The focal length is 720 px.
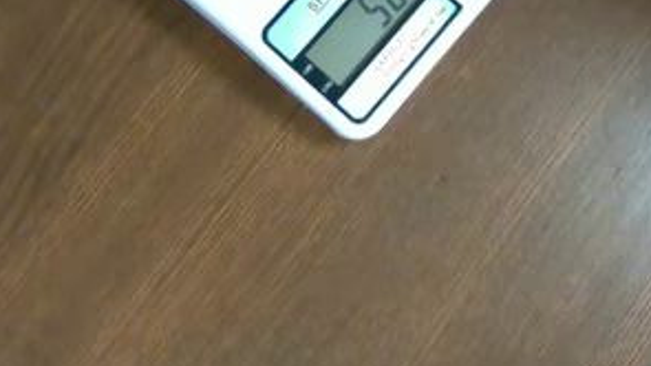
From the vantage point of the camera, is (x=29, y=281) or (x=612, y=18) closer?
(x=29, y=281)

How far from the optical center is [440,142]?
0.311 metres

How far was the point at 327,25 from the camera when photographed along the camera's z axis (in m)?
0.290

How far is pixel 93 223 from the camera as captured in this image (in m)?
0.297

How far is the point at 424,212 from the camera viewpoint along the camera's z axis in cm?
30.9

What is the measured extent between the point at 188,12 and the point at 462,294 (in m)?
0.168

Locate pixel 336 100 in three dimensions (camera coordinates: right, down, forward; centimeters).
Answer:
(0.4, -3.4, 29.1)

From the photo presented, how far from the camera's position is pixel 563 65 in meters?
0.318

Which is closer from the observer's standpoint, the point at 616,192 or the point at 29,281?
the point at 29,281

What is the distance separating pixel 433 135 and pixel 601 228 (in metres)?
0.084

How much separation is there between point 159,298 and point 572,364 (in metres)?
0.176

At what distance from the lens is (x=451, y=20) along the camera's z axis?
11.75 inches

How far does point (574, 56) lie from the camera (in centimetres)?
31.8

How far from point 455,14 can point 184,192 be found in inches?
5.37

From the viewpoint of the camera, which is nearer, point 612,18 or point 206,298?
point 206,298

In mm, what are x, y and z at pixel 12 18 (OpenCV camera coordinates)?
(-134, -70, 299)

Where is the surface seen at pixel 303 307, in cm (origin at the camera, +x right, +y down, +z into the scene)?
(-0.9, 5.2, 30.2)

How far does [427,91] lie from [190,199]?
0.366ft

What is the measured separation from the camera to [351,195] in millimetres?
307

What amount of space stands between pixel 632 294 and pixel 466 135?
99 millimetres

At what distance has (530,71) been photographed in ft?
1.038
